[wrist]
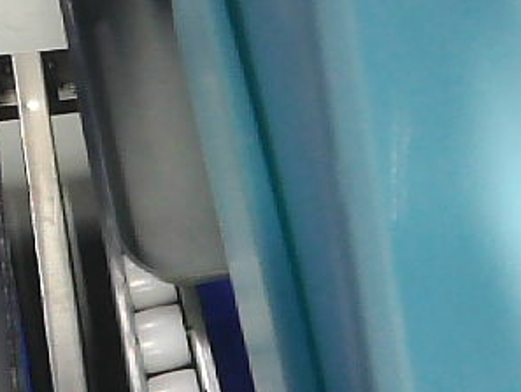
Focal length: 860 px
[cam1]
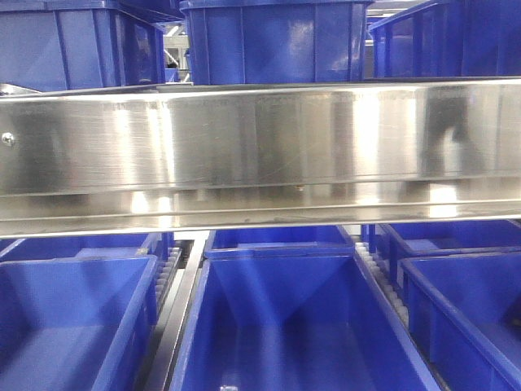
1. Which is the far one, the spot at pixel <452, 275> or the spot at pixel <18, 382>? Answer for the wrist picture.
spot at pixel <18, 382>
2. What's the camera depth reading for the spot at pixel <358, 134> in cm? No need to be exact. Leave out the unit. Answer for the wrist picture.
9
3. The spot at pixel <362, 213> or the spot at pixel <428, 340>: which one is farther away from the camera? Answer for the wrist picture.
spot at pixel <428, 340>
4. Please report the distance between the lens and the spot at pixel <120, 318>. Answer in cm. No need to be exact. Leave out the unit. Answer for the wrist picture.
43
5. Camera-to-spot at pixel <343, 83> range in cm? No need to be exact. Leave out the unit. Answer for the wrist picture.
9
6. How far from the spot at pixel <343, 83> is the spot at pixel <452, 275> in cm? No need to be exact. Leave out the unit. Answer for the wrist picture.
12
